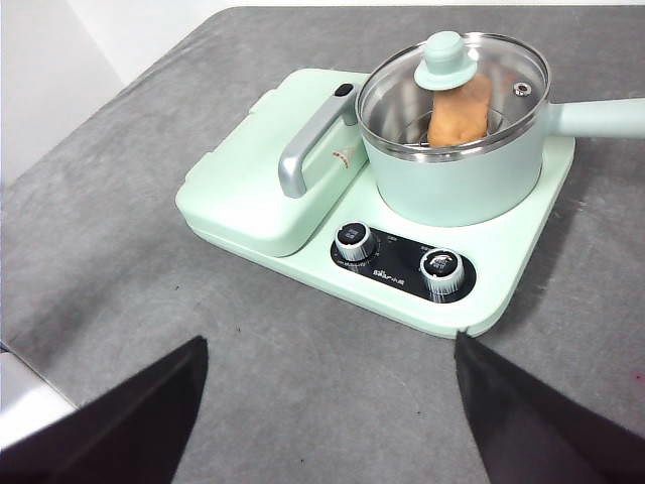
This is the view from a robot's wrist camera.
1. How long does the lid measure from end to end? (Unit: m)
0.152
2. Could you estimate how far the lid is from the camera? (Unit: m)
0.357
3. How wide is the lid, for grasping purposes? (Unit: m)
0.101
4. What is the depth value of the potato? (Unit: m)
0.374
